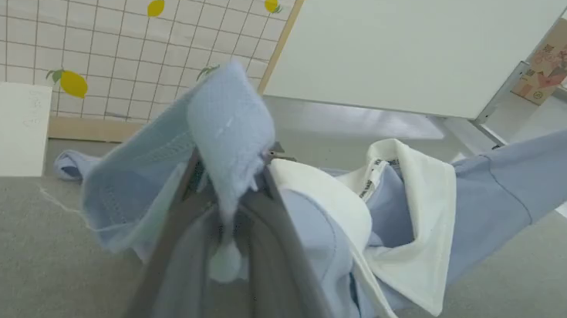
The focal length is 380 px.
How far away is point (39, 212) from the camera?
0.271 m

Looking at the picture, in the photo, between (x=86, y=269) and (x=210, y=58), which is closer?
(x=86, y=269)

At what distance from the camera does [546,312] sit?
435 mm

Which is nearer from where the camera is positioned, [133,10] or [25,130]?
[25,130]

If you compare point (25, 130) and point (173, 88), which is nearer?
point (25, 130)

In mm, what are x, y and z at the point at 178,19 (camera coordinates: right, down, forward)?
(-208, -280, 707)

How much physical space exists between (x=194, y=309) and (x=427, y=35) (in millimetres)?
1399

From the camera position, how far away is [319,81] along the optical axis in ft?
4.091

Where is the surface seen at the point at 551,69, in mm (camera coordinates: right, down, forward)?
(1646, -562, 2561)

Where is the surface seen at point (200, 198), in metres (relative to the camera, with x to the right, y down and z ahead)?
(-0.018, 0.009, 0.082)

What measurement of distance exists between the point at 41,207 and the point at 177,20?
21.15 inches

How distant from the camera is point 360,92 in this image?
1.362 metres

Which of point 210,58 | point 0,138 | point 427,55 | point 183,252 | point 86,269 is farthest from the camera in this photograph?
point 427,55

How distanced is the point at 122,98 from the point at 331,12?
25.20 inches

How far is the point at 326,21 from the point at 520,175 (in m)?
0.851

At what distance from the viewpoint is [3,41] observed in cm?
59.1

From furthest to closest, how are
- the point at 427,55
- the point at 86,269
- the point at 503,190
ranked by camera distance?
the point at 427,55 > the point at 503,190 > the point at 86,269

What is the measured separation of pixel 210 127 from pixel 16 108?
2.379ft

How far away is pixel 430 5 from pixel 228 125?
130.7cm

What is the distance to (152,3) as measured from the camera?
66.2cm

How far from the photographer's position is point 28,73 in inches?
25.78

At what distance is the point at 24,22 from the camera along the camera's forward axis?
0.586m

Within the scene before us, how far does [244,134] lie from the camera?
0.080 metres
